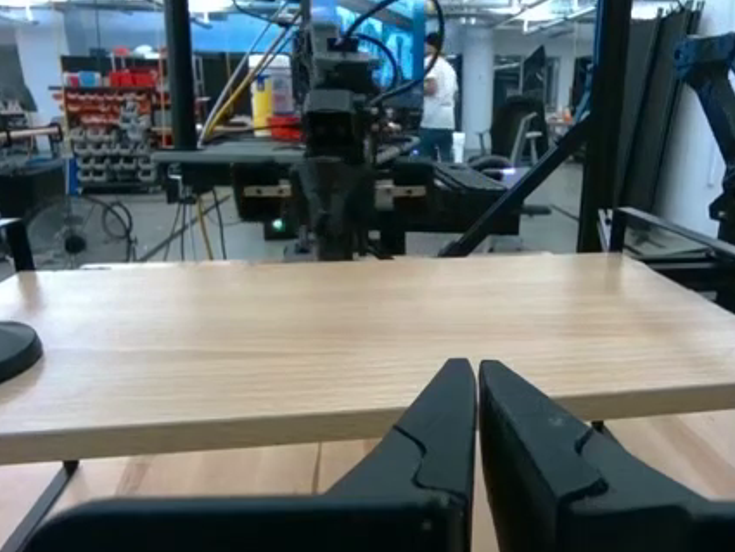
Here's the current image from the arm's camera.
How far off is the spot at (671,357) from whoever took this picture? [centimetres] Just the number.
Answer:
29.3
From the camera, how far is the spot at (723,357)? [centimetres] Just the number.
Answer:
28.8
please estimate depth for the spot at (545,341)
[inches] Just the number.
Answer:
12.5
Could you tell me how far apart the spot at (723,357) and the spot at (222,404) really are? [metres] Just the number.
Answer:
0.263
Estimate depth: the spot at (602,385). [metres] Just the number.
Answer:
0.262
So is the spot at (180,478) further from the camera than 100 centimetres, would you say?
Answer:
no
